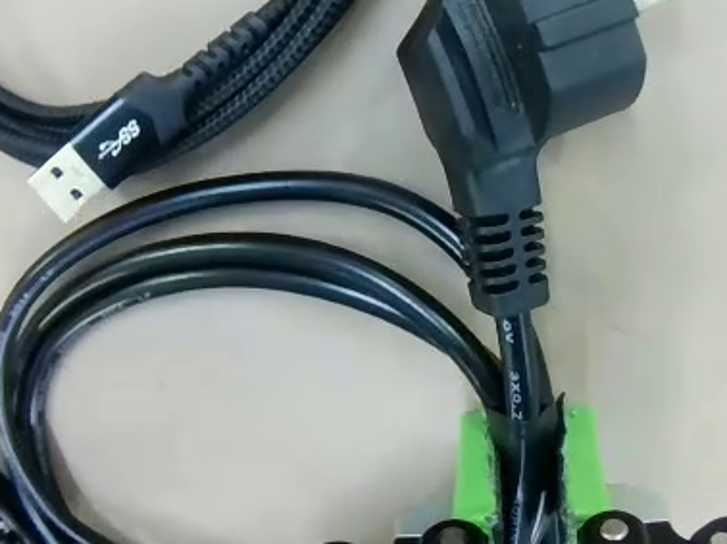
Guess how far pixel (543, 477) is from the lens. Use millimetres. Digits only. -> 137
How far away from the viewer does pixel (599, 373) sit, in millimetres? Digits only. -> 160
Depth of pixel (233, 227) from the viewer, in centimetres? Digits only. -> 16.2
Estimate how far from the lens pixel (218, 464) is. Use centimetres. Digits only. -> 18.8
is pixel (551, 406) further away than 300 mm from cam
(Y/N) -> N
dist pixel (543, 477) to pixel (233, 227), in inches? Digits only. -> 3.5
